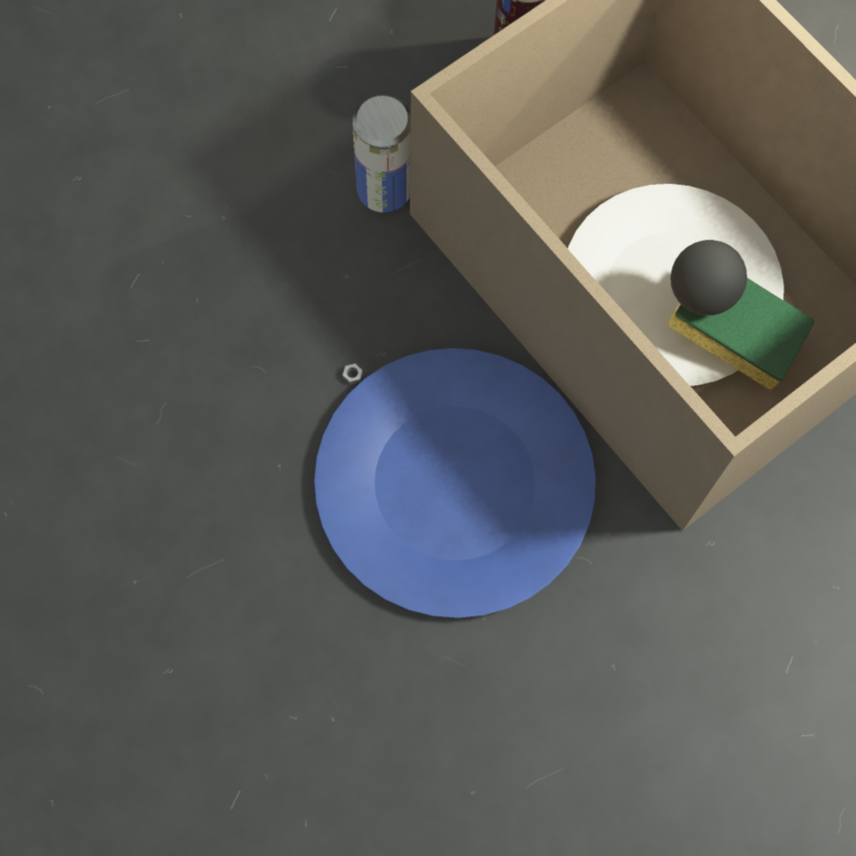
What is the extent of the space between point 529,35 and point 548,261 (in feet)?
0.683

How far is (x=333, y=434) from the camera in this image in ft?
4.377

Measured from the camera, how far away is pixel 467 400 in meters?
1.355

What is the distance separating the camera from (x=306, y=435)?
53.07 inches

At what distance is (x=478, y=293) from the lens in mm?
1394

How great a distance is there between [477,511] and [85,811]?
423mm

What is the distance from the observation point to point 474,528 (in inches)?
51.87

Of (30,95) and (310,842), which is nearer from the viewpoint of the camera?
(310,842)

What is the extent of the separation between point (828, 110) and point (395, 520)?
0.518 m

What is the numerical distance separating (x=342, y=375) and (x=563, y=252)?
0.281m

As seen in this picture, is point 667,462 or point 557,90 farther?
point 557,90

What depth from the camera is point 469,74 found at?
123.6 cm

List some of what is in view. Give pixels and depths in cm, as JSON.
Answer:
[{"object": "sponge", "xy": [750, 334], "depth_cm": 132.6}, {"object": "ball", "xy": [709, 277], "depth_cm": 126.7}]

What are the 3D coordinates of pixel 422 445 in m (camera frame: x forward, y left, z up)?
(1.342, 0.005, -0.016)

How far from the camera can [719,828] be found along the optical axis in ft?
4.070

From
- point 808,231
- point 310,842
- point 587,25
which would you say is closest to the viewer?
point 310,842

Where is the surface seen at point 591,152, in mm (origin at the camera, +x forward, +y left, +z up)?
(1444, -160, 270)

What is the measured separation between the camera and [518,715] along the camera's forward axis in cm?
126.9
